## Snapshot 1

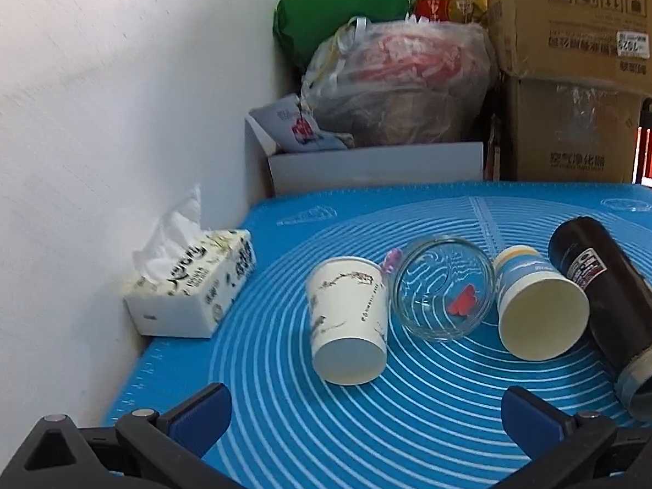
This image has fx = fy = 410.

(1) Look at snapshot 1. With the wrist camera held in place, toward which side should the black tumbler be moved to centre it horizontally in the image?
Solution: left
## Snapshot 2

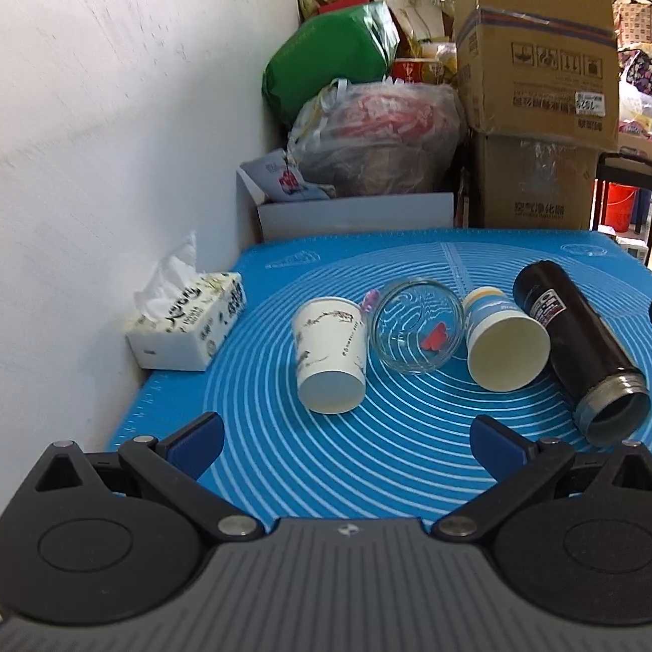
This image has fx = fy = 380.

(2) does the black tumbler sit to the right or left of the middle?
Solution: right
